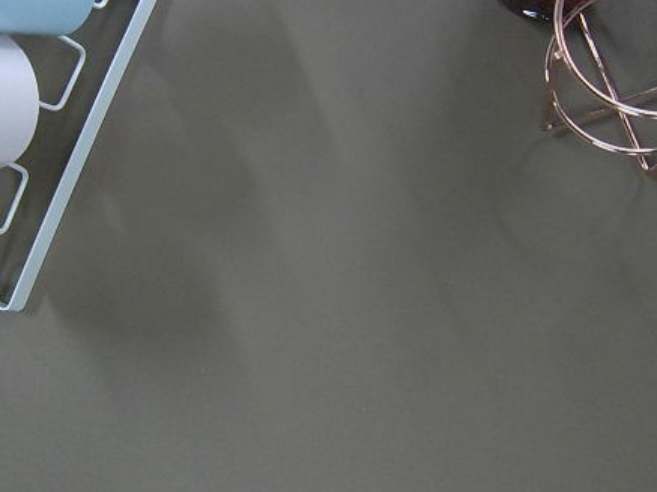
Camera distance of pixel column 342, row 63? [millimetres]
Answer: 422 millimeters
Pixel column 92, row 140 and pixel column 526, row 176: which of them is farther from the lens?
Answer: Pixel column 92, row 140
How far away from the viewer does pixel column 146, row 316 sit? [millimetres]
Answer: 431 millimeters
Can you tell if pixel column 337, row 434 is more than 200 millimeters away from the camera? Return a boolean.
Answer: True
So how far is pixel column 572, row 373 from pixel column 137, row 294? [millimetres]
Answer: 257 millimeters
Depth of pixel column 137, row 294 minus depth of pixel column 572, row 373? [millimetres]
Answer: 62 millimeters
Tell me how far it is between pixel column 337, row 434 and pixel column 146, row 316. [millimetres]
Answer: 135 millimeters
